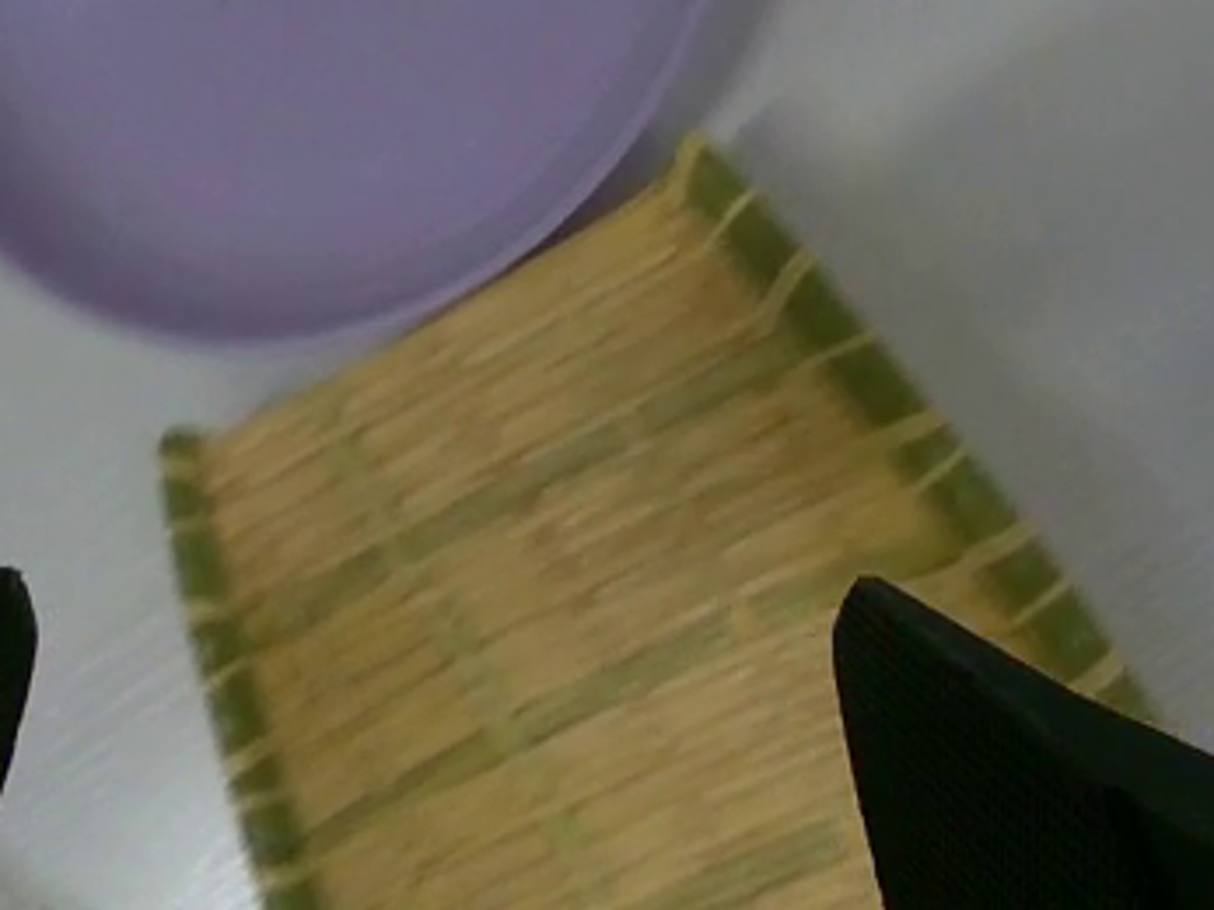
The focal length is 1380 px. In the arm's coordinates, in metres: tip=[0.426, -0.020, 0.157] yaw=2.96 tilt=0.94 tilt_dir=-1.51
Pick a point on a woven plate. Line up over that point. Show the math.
Woven plate: pixel (516, 579)
Where the gripper would land: (656, 550)
Gap right in the image ≈ -0.028 m
Gap up in the image ≈ -0.006 m
Image right, in the arm's axes = (cos(yaw), sin(yaw)) = (cos(2.96), sin(2.96)) = (-0.984, 0.181)
Image up, in the arm's axes = (-sin(yaw), cos(yaw)) = (-0.181, -0.984)
Move = gap right × image right + gap up × image up = -0.028 × (-0.984, 0.181) + (-0.006) × (-0.181, -0.984) = (0.029, 0.001) m
Target = tip + move = (0.426, -0.020) + (0.029, 0.001) = (0.455, -0.019) m
Distance to move = √(0.029² + 0.001²) = 0.029 m
Lined up before moving (within 0.02 m)? 0.029 ≥ 0.02, so no
